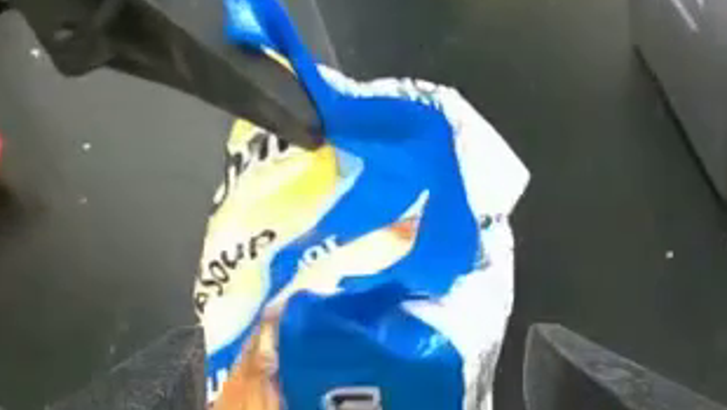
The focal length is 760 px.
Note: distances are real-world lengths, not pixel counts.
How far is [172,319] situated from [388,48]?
0.15 meters

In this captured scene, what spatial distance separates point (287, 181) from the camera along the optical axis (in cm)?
14.6

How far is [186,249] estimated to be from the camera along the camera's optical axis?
28.4 centimetres

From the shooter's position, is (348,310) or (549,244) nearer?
(348,310)

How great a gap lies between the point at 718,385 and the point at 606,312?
1.40 inches

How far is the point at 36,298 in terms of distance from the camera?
0.28 metres

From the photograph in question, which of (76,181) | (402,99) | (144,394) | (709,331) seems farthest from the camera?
(76,181)

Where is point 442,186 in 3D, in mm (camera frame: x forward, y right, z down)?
(131, 13, -3)

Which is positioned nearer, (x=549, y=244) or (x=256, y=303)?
(x=256, y=303)

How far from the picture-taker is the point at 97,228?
30.4cm

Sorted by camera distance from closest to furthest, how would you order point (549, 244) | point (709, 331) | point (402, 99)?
point (402, 99), point (709, 331), point (549, 244)

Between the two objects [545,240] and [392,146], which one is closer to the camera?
[392,146]

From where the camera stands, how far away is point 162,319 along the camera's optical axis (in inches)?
10.41

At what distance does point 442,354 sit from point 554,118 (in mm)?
187

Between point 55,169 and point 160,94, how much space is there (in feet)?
0.20

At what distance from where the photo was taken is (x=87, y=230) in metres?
0.30

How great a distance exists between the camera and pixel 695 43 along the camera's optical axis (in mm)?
220

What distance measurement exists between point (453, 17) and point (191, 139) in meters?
0.13

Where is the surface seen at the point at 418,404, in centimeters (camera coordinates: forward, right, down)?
(12.0, 0.8, 3.1)

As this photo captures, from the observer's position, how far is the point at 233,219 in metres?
0.15

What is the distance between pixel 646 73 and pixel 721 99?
0.260 ft

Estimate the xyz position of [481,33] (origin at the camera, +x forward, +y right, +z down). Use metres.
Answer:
(0.330, 0.049, -0.072)

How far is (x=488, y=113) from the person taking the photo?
0.971ft
